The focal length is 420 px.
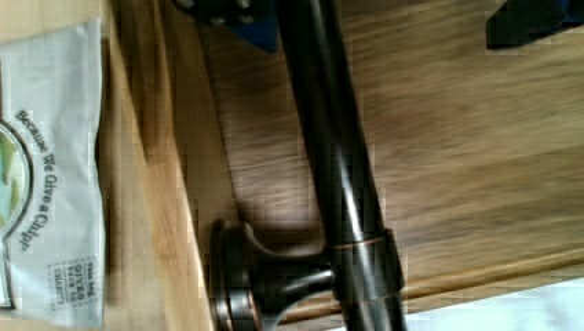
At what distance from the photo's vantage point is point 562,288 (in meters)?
0.228

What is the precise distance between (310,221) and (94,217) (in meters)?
0.106

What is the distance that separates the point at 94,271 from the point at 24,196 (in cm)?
4.9

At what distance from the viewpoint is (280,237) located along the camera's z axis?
0.214m

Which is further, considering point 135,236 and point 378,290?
point 135,236

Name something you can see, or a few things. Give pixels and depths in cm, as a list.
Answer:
- handle (331, 138): 14.5 cm

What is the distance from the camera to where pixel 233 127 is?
0.216m

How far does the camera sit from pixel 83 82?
8.08 inches

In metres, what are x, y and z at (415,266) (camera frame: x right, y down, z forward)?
(0.059, 0.053, 0.214)

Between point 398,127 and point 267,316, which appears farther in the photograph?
point 398,127

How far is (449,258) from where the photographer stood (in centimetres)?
21.4

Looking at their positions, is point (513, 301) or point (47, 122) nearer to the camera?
point (47, 122)

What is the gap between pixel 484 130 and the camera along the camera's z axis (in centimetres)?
21.4

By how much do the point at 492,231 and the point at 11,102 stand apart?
24.5cm

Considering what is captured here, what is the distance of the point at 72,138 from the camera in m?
0.205

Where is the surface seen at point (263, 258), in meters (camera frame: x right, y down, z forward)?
(-0.013, 0.036, 0.157)

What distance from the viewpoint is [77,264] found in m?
0.206

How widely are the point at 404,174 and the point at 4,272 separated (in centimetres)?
20.0
